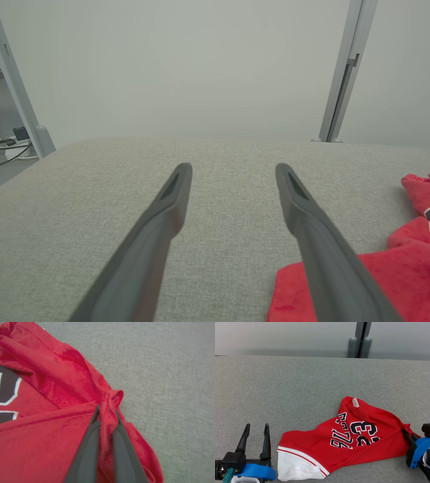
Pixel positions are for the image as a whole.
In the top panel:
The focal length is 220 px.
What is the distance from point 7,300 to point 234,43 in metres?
0.627

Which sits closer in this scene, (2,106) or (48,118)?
(48,118)

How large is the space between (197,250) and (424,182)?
250mm

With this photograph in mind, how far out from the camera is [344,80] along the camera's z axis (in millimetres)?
595

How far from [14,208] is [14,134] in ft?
4.717

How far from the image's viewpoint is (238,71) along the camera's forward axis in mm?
619

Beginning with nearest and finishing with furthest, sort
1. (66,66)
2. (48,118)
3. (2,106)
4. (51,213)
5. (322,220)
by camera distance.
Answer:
(322,220)
(51,213)
(66,66)
(48,118)
(2,106)

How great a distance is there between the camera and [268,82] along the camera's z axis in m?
0.622

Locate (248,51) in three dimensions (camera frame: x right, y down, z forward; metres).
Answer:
(0.091, -0.302, 0.587)

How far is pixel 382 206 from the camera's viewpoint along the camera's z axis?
0.777 feet

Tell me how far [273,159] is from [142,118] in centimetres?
53.7

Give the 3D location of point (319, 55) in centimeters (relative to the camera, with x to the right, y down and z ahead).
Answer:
(28.5, -29.0, 56.1)

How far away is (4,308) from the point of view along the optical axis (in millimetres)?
178

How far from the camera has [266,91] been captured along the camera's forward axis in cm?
63.6

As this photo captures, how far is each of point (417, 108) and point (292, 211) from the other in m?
0.800

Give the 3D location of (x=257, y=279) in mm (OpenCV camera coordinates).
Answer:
(36, 100, 183)

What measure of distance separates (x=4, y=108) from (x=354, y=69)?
7.035 ft

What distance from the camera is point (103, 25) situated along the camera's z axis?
610 millimetres

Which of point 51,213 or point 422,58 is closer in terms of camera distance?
point 51,213

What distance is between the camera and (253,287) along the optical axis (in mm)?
178

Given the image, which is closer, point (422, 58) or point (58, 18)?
point (422, 58)

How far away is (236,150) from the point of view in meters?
0.378

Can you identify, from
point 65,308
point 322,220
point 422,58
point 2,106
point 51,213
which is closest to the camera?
point 322,220
